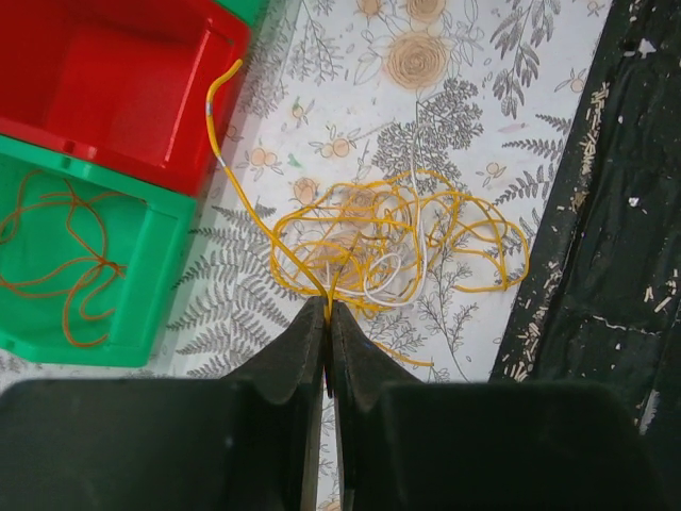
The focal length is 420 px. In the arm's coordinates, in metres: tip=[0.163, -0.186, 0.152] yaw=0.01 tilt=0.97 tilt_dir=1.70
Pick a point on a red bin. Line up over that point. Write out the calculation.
Red bin: pixel (117, 75)
Where the gripper would land: (367, 302)
Gap right in the picture: about -0.195 m
Gap up in the picture: about 0.177 m
Picture right, in the arm's axes = (cos(yaw), sin(yaw)) = (cos(0.01), sin(0.01)) = (1.000, 0.010)
Picture up, in the arm's axes = (-sin(yaw), cos(yaw)) = (-0.010, 1.000)
Move = gap right * picture right + gap up * picture up = -0.195 * (1.000, 0.010) + 0.177 * (-0.010, 1.000) = (-0.197, 0.175) m
Goal = tip + move = (0.163, -0.186) + (-0.197, 0.175) = (-0.034, -0.011) m
Length of the move = sqrt((-0.197)^2 + 0.175^2) = 0.264 m
Lined up before moving (within 0.02 m)? 0.264 >= 0.02, so no
